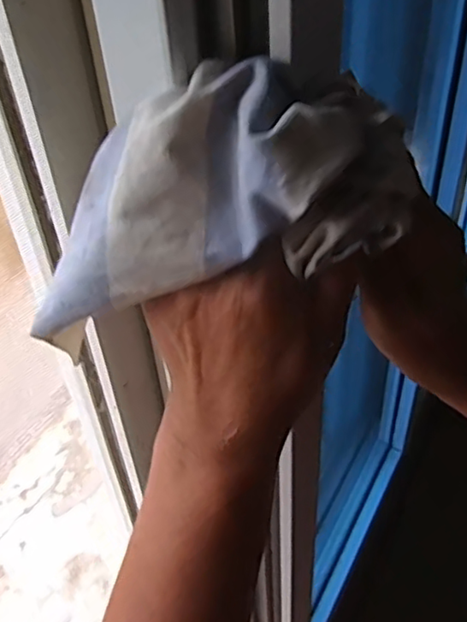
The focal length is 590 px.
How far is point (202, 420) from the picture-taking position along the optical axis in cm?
27.4

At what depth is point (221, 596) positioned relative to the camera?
0.278 metres

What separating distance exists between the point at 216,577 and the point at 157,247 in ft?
0.471

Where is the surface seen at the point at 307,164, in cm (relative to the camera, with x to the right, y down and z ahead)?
(2.7, -5.4, 21.2)

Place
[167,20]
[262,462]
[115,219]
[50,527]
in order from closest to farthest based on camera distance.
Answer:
[167,20] < [115,219] < [262,462] < [50,527]

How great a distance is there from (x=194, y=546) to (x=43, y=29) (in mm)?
243

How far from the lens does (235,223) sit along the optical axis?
0.234 metres

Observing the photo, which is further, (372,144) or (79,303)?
(79,303)

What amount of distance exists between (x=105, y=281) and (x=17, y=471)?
222.3cm

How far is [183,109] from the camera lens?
22.1cm

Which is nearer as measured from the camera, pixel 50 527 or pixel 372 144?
pixel 372 144

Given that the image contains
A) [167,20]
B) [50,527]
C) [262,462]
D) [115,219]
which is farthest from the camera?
[50,527]

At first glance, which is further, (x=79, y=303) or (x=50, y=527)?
(x=50, y=527)

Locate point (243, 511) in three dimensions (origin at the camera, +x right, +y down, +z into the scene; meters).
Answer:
(0.004, 0.085, 0.283)

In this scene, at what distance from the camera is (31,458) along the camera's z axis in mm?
2301

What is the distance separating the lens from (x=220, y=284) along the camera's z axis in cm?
24.8

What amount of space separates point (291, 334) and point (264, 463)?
0.064 m

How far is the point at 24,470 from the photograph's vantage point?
7.450ft

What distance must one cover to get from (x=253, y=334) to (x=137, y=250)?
0.195 ft

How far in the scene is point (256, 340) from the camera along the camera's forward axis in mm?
253

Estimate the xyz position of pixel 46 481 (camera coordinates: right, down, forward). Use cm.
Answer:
(-66.1, 57.7, 221.4)

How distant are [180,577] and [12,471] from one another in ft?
7.217

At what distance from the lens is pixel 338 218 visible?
231 millimetres
